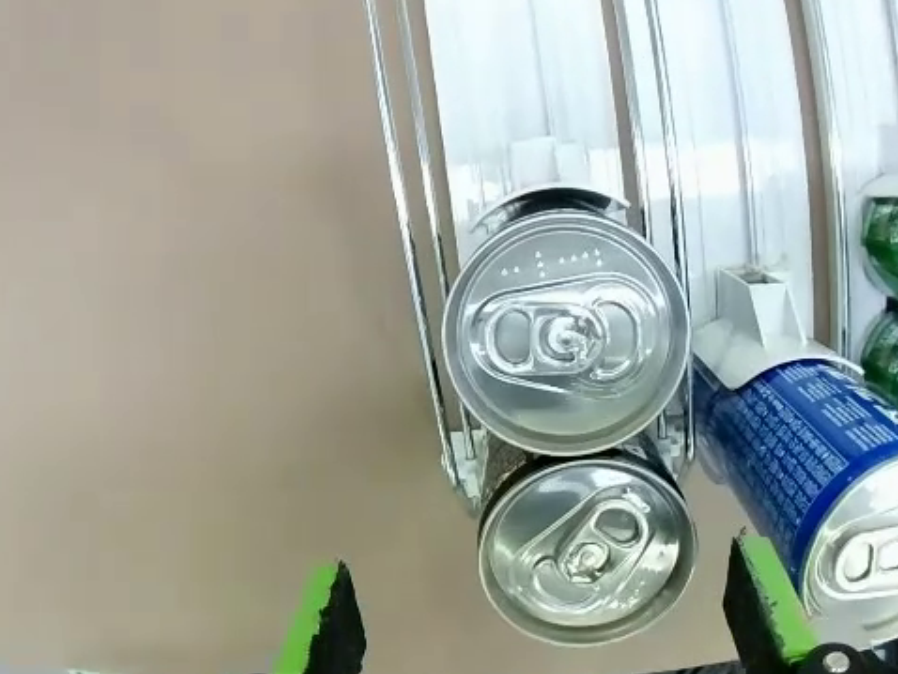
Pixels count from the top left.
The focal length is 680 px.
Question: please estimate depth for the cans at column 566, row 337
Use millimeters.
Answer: 139 millimeters.

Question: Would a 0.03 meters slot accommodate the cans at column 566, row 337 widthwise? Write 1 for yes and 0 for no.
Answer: 0

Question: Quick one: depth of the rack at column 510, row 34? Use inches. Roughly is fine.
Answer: 9 inches.

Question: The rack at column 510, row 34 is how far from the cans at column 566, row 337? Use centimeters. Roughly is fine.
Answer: 15 centimeters.

